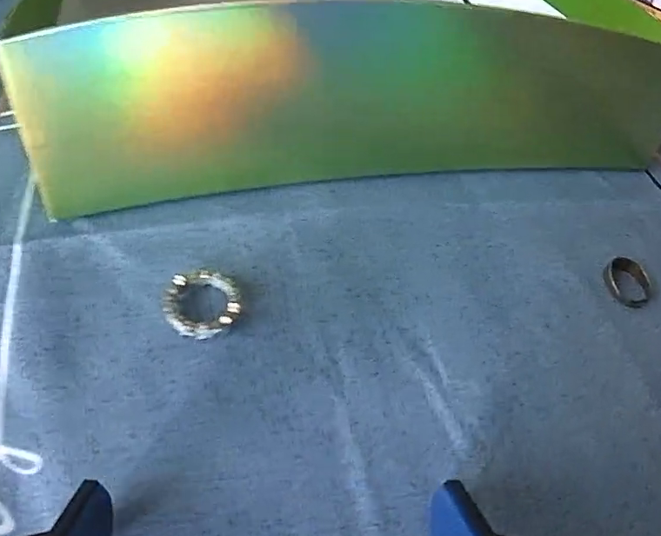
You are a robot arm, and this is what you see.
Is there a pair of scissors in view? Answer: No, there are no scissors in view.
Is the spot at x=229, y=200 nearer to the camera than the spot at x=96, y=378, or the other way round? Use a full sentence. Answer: Of the spot at x=96, y=378 and the spot at x=229, y=200, the camera is closer to the spot at x=96, y=378.
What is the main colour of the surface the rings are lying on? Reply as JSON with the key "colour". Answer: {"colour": "blue-grey"}
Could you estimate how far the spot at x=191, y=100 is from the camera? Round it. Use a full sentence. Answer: In this image, the depth of the spot at x=191, y=100 is roughly 15 centimeters.
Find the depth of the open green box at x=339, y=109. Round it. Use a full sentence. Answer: The distance between the lens and the open green box at x=339, y=109 is 17 centimeters.
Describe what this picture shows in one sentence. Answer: Two ring-shaped objects lie on a blue-grey surface in front of a shiny green panel, with the dark tips of a gripper at the bottom edge.
